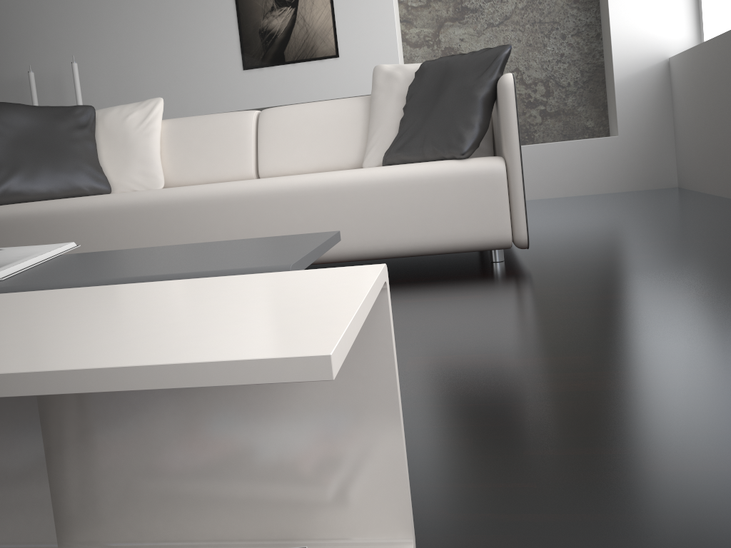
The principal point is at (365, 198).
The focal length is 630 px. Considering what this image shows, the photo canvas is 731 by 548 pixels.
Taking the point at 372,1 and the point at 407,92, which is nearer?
the point at 407,92

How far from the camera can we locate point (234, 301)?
535 millimetres

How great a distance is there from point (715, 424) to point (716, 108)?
305 cm

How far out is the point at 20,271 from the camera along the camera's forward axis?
87cm

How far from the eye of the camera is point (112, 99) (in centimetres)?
496

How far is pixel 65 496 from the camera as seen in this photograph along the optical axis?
71 cm

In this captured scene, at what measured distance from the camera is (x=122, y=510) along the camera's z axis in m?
0.71

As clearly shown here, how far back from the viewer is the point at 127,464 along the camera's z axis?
27.6 inches

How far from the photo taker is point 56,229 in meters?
2.38

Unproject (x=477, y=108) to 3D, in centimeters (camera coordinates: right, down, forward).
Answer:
(40, -32, 223)

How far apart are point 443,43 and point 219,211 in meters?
2.96

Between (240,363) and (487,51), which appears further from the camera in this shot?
(487,51)

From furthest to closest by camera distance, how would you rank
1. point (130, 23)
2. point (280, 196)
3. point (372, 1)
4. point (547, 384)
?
point (130, 23)
point (372, 1)
point (280, 196)
point (547, 384)

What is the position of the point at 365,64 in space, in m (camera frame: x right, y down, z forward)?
(0.00, -0.98, 4.57)

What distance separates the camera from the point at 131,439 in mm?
697

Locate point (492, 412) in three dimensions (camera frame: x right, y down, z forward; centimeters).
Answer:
(20, 34, 100)

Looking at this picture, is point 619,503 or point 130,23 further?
point 130,23

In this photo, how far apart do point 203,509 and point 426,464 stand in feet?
1.02

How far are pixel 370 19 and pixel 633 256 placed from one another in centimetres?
298

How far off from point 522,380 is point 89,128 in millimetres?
2391

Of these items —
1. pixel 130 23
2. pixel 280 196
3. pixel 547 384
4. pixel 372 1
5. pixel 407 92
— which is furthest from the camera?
pixel 130 23

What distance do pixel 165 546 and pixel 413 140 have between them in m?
1.90

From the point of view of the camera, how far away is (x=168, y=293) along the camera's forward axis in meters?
0.60
